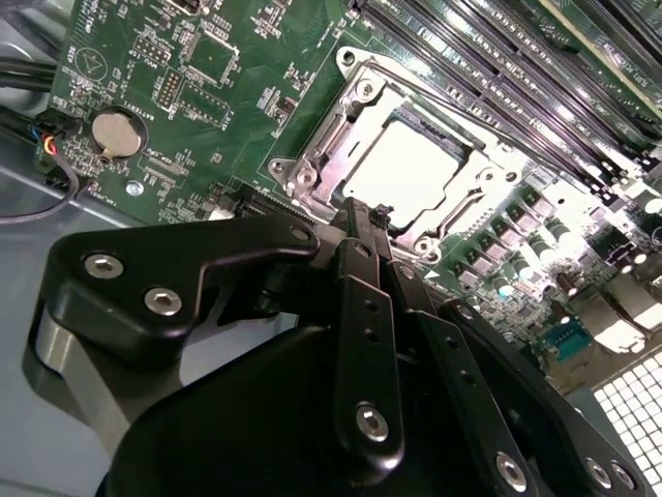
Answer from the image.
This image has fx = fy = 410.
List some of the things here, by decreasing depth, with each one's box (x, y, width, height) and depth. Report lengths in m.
1. silver capacitor: [511, 257, 24, 24], 0.214 m
2. silver capacitor: [531, 240, 24, 24], 0.208 m
3. black memory slot: [363, 2, 247, 173], 0.179 m
4. black memory slot: [449, 0, 180, 147], 0.176 m
5. thin black cable: [0, 152, 81, 74], 0.176 m
6. thin black cable: [0, 74, 53, 19], 0.174 m
7. green motherboard: [50, 0, 612, 330], 0.169 m
8. black memory slot: [360, 4, 226, 174], 0.152 m
9. black memory slot: [577, 0, 85, 84], 0.151 m

